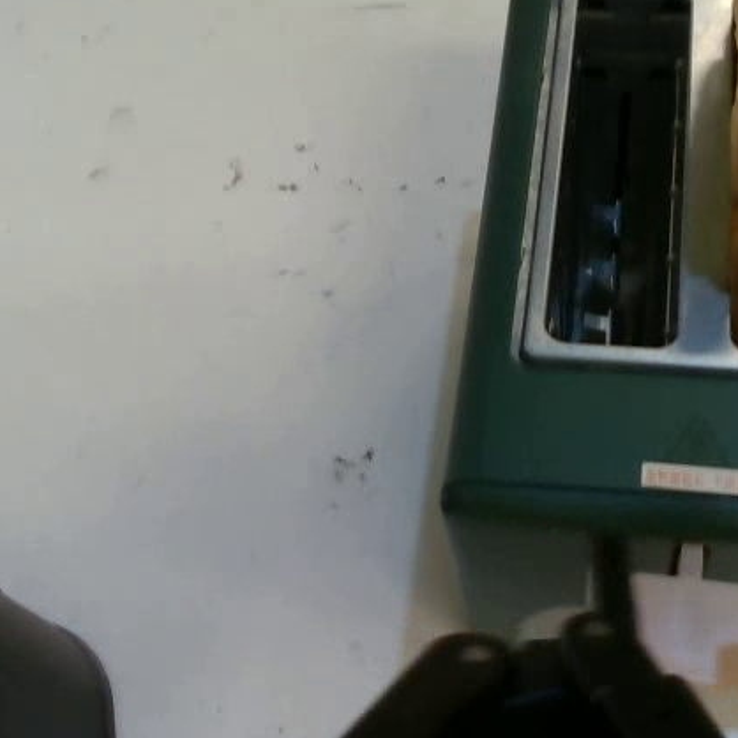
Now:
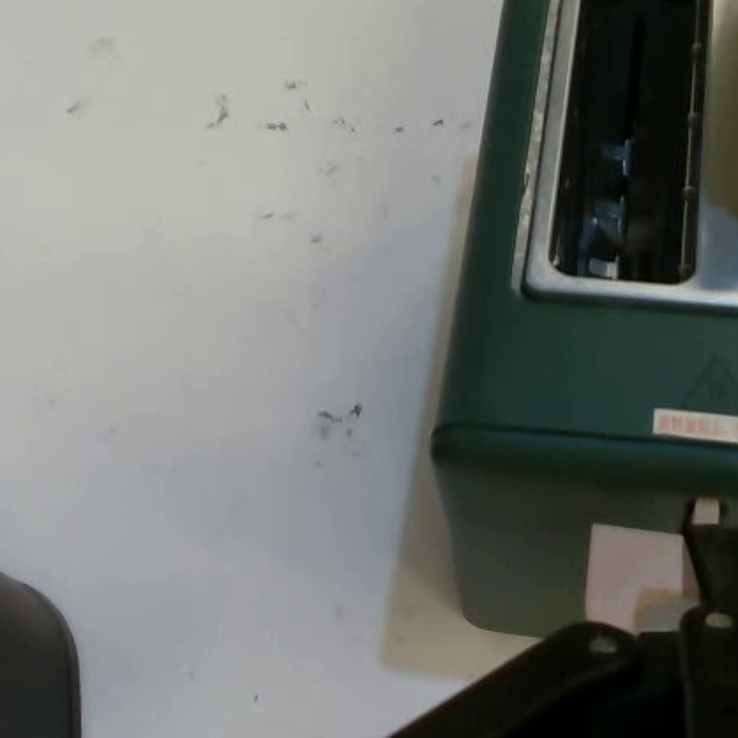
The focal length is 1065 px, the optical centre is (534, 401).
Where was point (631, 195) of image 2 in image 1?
[621, 253]
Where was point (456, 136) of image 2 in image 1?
[457, 194]
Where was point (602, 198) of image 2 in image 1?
[595, 257]
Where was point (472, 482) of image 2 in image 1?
[479, 532]
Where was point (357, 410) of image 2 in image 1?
[369, 455]
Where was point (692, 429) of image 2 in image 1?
[676, 481]
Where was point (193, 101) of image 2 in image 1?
[209, 164]
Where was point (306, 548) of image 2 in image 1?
[323, 588]
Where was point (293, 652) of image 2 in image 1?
[314, 687]
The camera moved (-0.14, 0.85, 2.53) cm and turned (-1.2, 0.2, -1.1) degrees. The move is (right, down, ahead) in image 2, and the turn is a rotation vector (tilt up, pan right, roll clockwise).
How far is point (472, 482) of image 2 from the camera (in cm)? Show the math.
Match in image 1: (479, 532)
Lens distortion: small
Without the rotation = (479, 532) rotated by (1.2, -0.2, 1.1) degrees = (473, 508)
Parallax in y = 508 − 482 = 26 px
Pixels from centre = 508 − 401 = 107 px
Depth = (focal length × move down − pixels from centre × move ahead) / parallax = (1065 × 0.85 − 107 × 2.53) / 26 = (905.25 − 270.71) / 26 = 634.54 / 26 = 24.4 cm
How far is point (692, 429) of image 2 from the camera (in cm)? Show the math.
Match in image 1: (676, 481)
Lens distortion: small
Without the rotation = (676, 481) rotated by (1.2, -0.2, 1.1) degrees = (671, 461)
Parallax in y = 461 − 429 = 32 px
Pixels from centre = 461 − 401 = 60 px
Depth = (focal length × move down − pixels from centre × move ahead) / parallax = (1065 × 0.85 − 60 × 2.53) / 32 = (905.25 − 151.8) / 32 = 753.45 / 32 = 23.5 cm
